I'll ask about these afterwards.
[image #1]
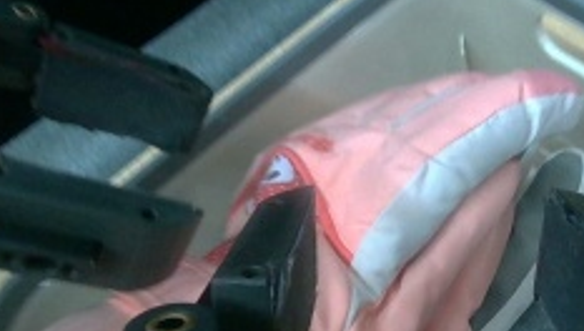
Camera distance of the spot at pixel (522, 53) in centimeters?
23.9
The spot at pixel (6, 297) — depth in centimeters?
22.6
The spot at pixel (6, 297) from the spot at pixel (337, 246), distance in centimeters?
14.9
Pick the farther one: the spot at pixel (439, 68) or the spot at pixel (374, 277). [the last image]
spot at pixel (439, 68)
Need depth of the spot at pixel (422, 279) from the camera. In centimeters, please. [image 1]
15.1
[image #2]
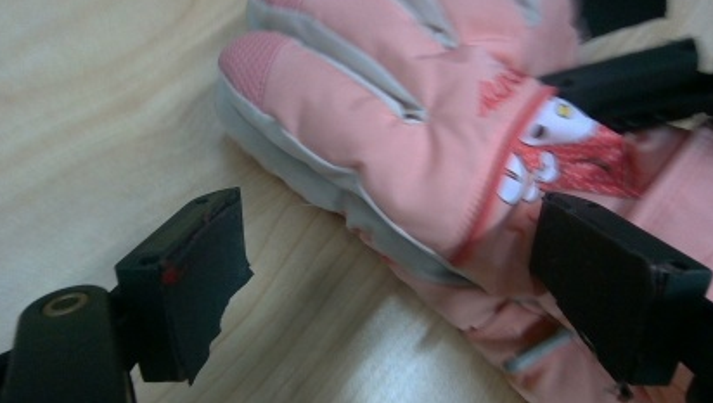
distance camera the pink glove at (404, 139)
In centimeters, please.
9.4
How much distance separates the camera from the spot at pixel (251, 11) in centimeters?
10.6
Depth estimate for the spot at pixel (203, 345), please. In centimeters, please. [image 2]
7.5
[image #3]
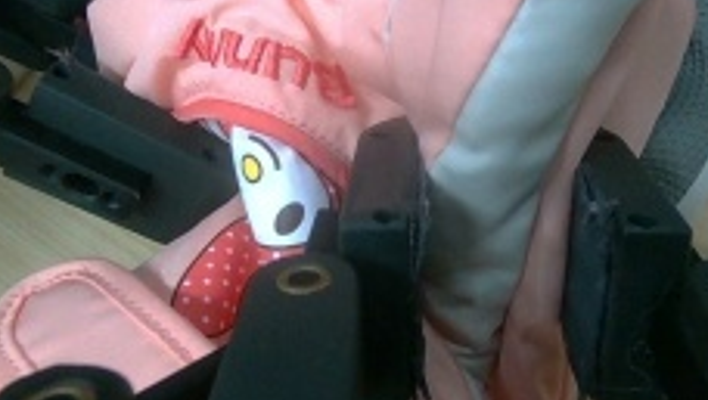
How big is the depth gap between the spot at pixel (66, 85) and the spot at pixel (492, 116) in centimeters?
2.9
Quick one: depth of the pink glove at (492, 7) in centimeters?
7.6
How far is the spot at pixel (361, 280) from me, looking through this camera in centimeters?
7.5
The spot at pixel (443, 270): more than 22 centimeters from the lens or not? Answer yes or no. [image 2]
No
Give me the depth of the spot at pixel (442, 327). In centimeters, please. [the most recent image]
9.4
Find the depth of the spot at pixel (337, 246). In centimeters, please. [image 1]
14.5
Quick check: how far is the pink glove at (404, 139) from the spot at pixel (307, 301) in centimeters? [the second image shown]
7.1
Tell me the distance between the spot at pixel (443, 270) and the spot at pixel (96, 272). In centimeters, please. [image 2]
11.0
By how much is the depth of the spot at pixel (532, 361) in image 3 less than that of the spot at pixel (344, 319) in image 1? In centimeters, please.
4.5
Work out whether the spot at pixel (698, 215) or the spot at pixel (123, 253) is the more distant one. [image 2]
spot at pixel (123, 253)
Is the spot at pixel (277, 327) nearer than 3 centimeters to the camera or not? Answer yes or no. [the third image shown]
No
